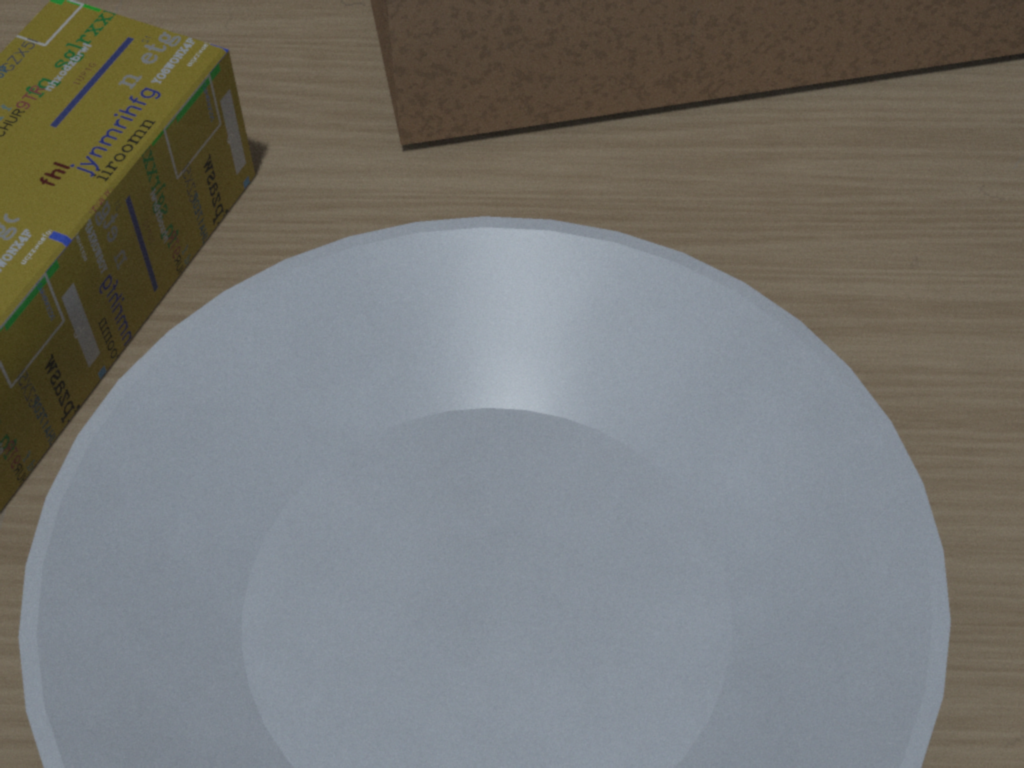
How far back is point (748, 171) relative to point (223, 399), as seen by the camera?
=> ~5.5 cm.
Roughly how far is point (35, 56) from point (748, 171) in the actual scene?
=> ~15.9 cm.
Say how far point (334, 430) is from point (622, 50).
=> ~11.1 cm.
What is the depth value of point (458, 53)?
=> ~34.0 cm.
